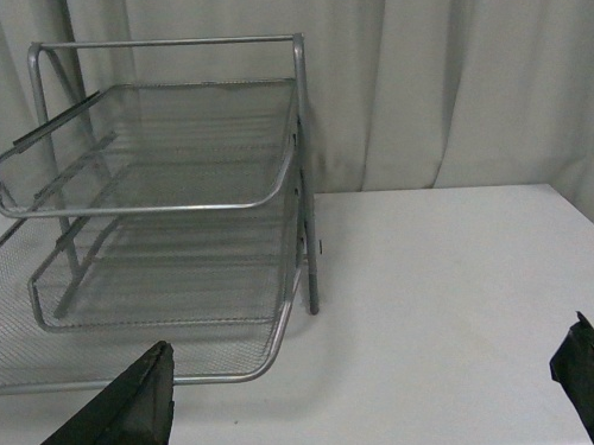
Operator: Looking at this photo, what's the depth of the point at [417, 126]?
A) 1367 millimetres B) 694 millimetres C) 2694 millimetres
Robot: B
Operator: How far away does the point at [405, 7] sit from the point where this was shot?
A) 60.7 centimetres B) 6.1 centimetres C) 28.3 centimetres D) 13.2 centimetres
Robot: A
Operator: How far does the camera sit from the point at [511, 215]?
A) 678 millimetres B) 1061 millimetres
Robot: A
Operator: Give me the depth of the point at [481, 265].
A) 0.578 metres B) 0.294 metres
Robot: A
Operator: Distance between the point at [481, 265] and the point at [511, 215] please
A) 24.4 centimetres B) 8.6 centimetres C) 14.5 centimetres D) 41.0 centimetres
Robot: C
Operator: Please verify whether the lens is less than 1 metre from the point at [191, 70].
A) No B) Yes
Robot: B
